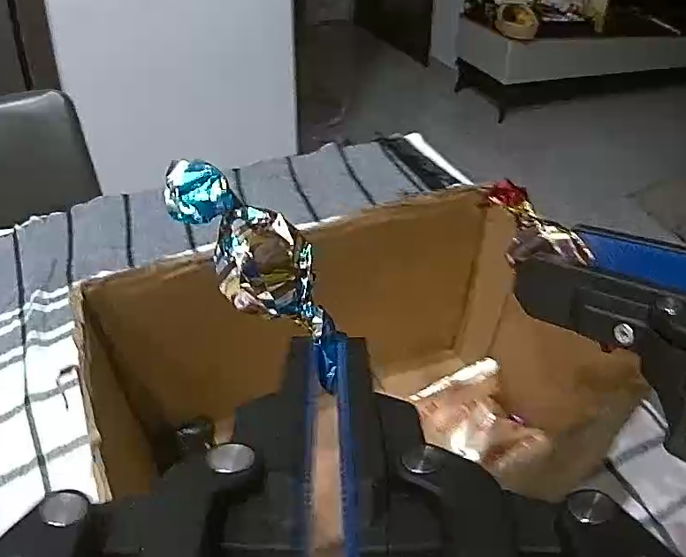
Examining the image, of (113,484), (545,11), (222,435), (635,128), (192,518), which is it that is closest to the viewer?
(192,518)

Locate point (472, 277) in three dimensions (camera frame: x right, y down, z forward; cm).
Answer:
(8.3, 0.0, 34.2)

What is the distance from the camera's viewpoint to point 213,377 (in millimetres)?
304

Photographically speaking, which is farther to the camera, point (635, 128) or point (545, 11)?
point (635, 128)

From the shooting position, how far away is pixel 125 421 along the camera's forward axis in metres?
0.246

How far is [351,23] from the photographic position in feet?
10.674

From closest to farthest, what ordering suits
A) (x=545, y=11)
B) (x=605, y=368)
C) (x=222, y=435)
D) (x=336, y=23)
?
1. (x=605, y=368)
2. (x=222, y=435)
3. (x=545, y=11)
4. (x=336, y=23)

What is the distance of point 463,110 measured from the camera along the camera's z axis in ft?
7.561

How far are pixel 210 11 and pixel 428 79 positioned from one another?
1641 mm

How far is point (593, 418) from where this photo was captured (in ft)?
0.615

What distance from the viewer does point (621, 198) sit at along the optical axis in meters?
1.825

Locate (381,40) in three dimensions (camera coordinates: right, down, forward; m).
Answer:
(0.237, -1.412, 3.018)

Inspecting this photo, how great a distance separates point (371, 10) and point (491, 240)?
124.10 inches

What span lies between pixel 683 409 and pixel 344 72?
107.14 inches

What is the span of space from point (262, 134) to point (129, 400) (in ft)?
4.074

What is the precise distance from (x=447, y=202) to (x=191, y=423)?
204mm

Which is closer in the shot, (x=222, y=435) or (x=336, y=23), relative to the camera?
(x=222, y=435)

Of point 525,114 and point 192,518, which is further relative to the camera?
point 525,114

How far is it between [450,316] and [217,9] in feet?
3.571

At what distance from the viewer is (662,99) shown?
254.4cm

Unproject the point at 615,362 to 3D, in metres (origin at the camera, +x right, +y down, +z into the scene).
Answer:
(0.133, 0.044, 0.242)

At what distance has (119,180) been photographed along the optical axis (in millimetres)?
1338

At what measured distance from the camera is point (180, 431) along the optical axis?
322mm
